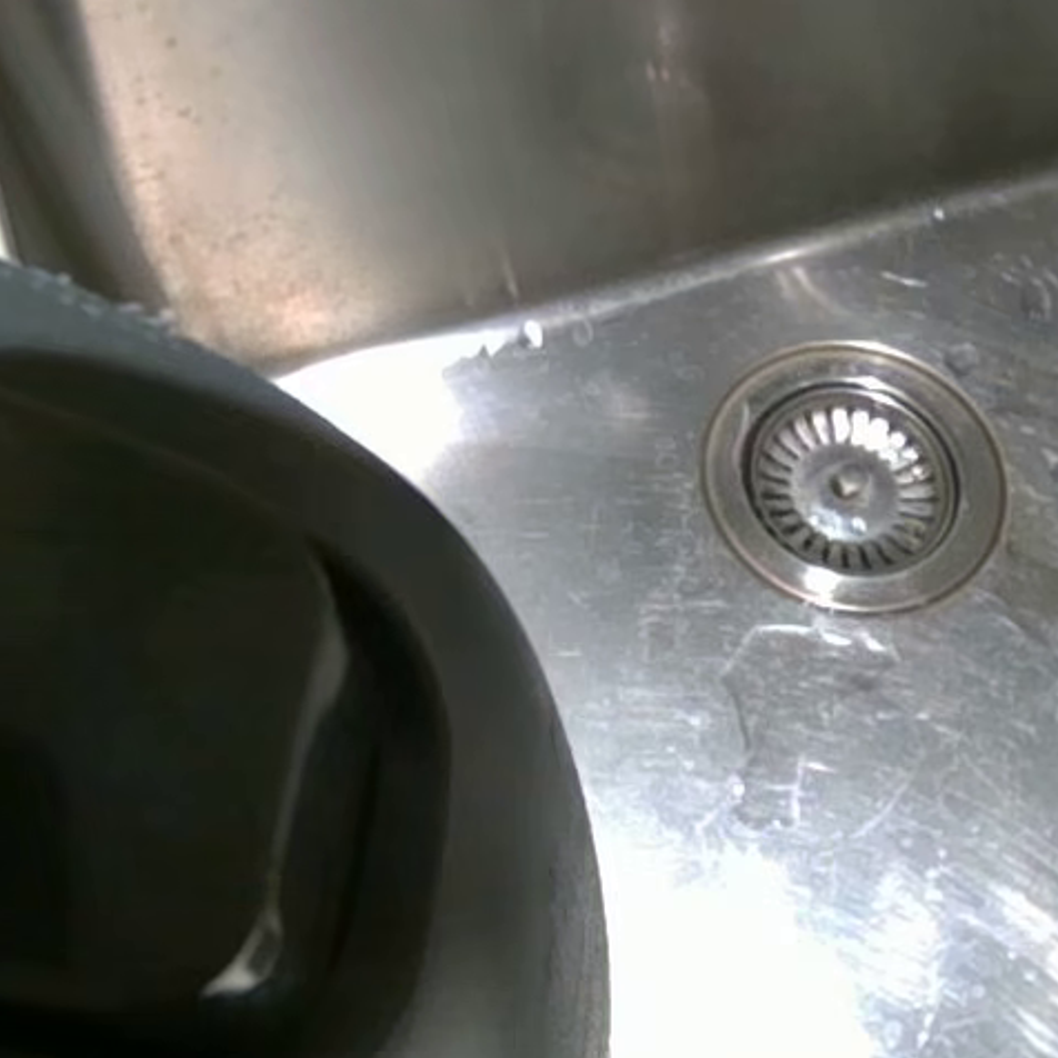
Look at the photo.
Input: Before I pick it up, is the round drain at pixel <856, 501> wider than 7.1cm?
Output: yes
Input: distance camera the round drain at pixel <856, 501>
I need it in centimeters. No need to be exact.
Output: 57
